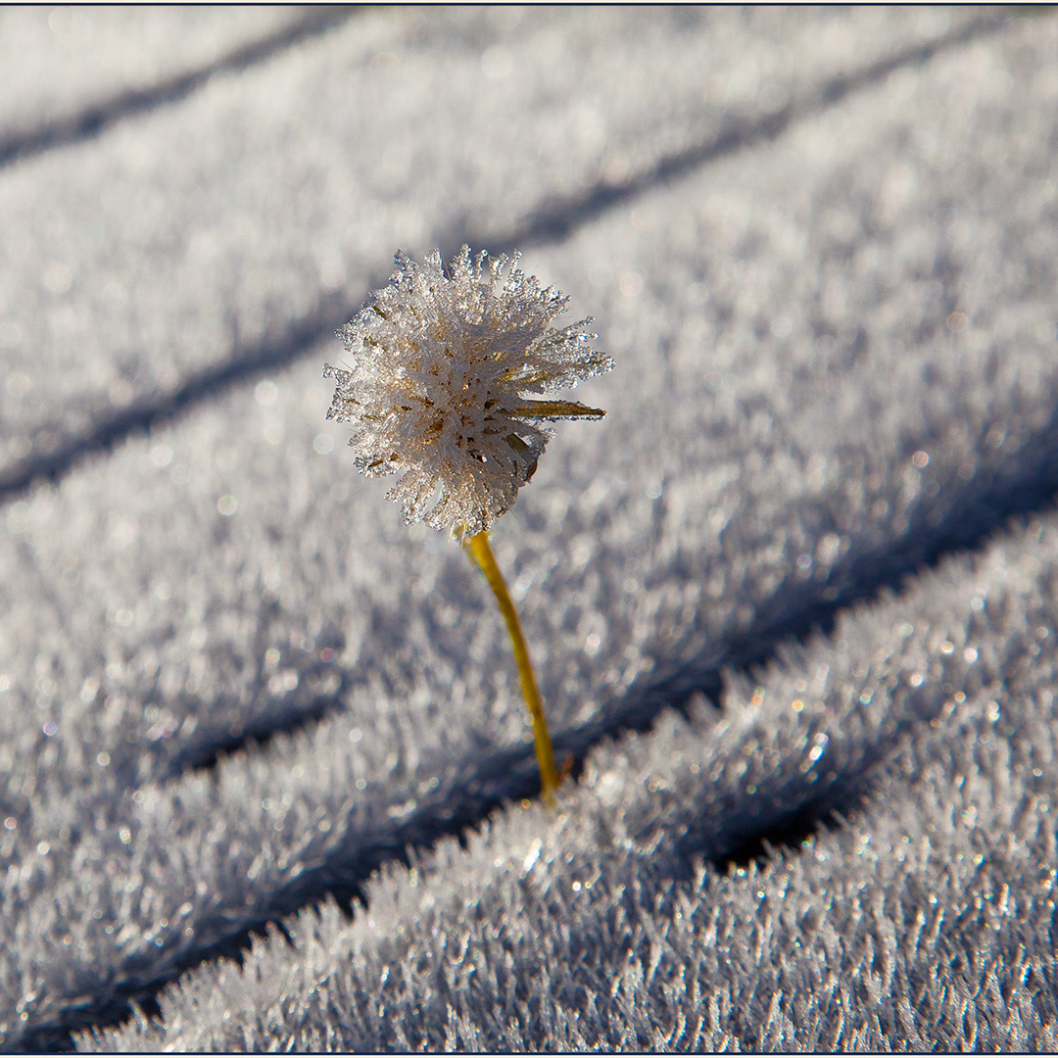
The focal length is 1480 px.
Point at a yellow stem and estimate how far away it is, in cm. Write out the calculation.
Position in the image: (523, 662)
Opposite edges: (482, 533), (552, 804)
Size in pixels = sqrt((552 - 482)^2 + (804 - 533)^2) = 280 px
Physical size: about 1.5 cm
Distance = focal length * physical size / size in pixels = 1480 * 1.5 / 280 = 7.9 cm
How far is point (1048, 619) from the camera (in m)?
0.091
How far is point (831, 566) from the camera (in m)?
0.100
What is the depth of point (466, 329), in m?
0.065
